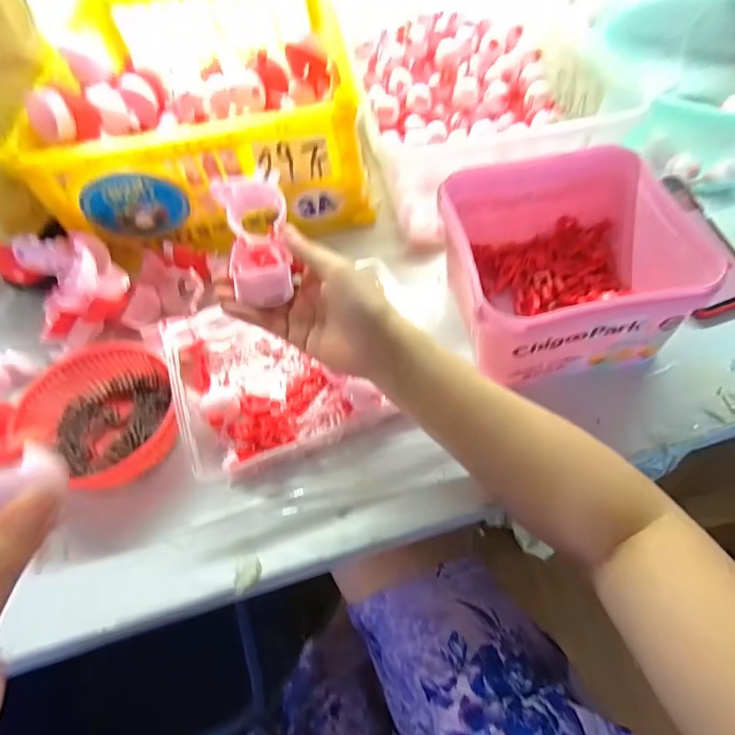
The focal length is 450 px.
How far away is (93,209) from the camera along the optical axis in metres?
0.508

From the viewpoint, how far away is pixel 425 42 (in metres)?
0.622

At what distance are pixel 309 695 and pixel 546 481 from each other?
16.34 inches

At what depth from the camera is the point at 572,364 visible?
394 millimetres

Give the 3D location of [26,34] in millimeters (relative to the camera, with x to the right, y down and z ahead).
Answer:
(-366, -360, 540)

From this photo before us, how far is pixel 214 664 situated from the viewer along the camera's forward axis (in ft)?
2.607

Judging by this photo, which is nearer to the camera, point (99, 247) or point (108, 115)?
point (99, 247)

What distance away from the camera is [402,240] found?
54.2cm

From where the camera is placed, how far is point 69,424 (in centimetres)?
44.6

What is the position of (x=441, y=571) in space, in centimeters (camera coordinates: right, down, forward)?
(7.0, 18.8, 40.1)

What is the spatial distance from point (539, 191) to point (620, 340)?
180mm

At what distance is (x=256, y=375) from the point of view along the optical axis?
0.447 meters

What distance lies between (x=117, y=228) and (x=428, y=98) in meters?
0.422

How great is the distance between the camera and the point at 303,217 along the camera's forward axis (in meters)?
0.558

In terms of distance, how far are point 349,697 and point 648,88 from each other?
2.720ft

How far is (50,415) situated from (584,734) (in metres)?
0.550

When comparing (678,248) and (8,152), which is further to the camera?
(8,152)

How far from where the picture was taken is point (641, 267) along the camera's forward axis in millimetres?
420

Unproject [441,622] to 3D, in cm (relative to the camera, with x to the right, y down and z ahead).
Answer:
(6.8, 22.7, 38.6)

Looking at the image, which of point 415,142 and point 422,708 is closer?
point 422,708

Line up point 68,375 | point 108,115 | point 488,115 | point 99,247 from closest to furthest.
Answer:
1. point 68,375
2. point 99,247
3. point 108,115
4. point 488,115

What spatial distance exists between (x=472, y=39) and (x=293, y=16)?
303 mm

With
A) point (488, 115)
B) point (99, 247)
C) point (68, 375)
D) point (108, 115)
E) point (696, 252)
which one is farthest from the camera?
point (488, 115)
